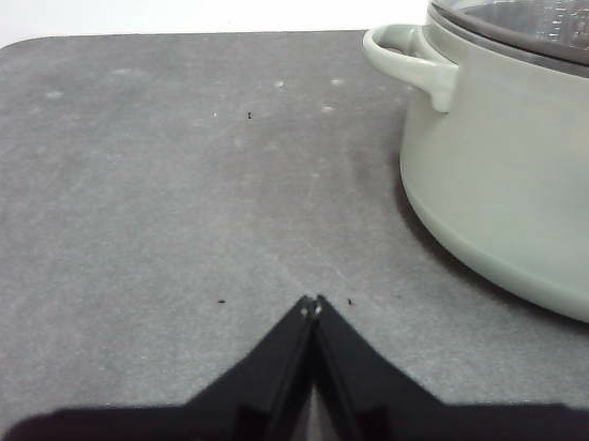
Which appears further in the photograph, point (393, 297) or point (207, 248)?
point (207, 248)

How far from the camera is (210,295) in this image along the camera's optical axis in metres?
0.279

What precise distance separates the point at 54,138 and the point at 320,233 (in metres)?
0.272

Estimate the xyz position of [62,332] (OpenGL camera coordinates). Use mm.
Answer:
(-121, -59, -262)

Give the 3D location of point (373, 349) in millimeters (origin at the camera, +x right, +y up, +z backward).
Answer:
(16, -26, -99)

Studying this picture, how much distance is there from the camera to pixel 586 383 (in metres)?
0.225

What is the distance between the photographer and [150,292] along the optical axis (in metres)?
0.283

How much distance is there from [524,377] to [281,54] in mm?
502

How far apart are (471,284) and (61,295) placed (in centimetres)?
23.5

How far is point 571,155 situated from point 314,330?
0.147 metres

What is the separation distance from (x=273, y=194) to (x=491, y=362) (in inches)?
7.44

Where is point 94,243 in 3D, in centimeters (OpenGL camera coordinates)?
(-12.9, -1.5, -32.0)

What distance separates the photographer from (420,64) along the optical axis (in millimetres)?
230

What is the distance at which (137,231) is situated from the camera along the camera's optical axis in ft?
1.078

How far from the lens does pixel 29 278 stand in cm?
29.5

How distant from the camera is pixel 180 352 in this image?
248 millimetres

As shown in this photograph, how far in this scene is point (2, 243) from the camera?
1.061ft

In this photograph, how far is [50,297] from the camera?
283 millimetres

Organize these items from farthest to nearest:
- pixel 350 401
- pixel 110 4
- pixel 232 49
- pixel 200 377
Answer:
pixel 110 4, pixel 232 49, pixel 200 377, pixel 350 401

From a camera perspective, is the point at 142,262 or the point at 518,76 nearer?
the point at 518,76

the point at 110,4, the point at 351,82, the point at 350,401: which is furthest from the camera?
the point at 110,4

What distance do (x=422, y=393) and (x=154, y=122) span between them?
431mm

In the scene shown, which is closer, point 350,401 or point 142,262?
point 350,401
